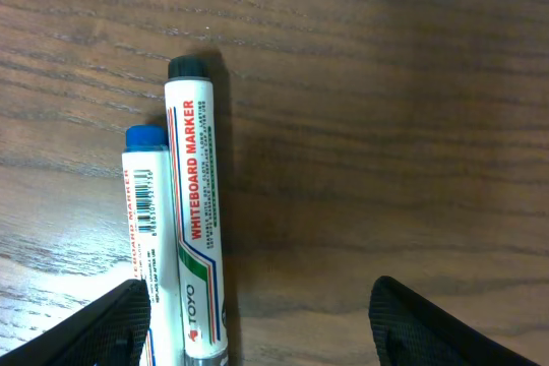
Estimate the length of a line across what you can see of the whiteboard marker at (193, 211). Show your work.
Real span ≈ 1.4 cm
Opposite edges: (176, 212), (218, 210)
Span in the image = sqrt((218 - 176)^2 + (212 - 210)^2) = 42 px
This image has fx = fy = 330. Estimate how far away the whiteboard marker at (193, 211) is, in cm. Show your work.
Depth = focal length * real span / span in the image = 330 * 1.4 / 42 = 11.0 cm
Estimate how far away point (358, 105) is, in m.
0.125
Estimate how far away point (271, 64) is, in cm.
12.4
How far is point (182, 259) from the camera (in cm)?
11.2
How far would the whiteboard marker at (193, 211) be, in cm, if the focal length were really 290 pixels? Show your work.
Depth = focal length * real span / span in the image = 290 * 1.4 / 42 = 9.7 cm
